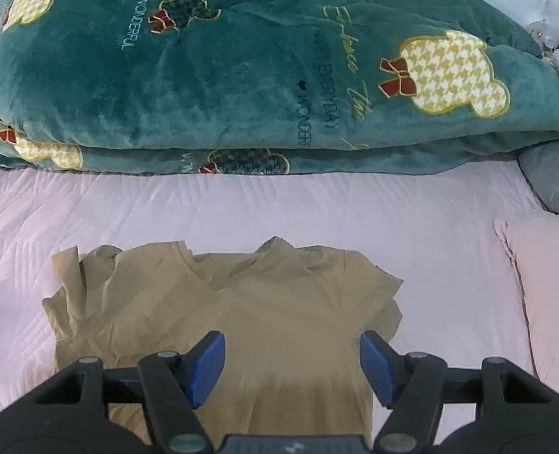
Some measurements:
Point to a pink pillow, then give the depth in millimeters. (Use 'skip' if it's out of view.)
[552, 295], 480 mm
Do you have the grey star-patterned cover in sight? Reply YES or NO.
NO
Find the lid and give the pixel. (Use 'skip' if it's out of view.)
skip
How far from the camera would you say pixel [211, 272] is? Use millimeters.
541
